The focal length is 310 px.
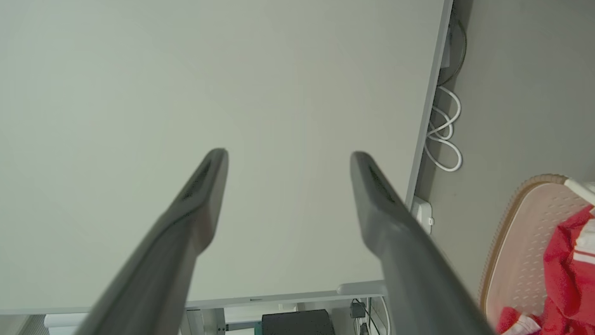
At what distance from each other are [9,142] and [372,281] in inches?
39.23

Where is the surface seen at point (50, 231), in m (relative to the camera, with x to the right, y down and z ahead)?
(-0.603, 0.157, 0.745)

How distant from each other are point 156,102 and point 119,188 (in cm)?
23.4

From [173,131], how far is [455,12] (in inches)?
27.74

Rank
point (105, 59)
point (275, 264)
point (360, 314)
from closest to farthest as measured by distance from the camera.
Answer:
point (105, 59) < point (275, 264) < point (360, 314)

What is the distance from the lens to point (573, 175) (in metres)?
0.469

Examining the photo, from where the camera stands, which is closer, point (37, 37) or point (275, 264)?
point (37, 37)

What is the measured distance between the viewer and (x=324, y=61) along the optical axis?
643mm

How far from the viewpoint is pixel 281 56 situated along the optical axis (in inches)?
24.64

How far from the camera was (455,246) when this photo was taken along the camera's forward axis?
2.561 feet

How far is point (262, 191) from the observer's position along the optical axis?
77.3 cm

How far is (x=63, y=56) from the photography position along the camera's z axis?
1.860 ft

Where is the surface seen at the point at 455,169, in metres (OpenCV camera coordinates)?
(0.379, 0.004, 0.753)

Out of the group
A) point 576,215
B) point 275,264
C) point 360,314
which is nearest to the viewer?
point 576,215

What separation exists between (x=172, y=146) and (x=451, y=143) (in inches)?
25.89

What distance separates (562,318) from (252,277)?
702 mm

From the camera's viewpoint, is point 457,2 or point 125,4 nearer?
point 125,4

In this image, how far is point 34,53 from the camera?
0.556 meters

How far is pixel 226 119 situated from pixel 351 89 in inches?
11.08

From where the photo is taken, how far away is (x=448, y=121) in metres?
0.760

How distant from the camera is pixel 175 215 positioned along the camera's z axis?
7.8cm

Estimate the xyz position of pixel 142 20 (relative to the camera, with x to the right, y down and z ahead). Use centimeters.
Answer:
(-29.4, -27.7, 55.9)

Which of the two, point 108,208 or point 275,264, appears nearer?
point 108,208
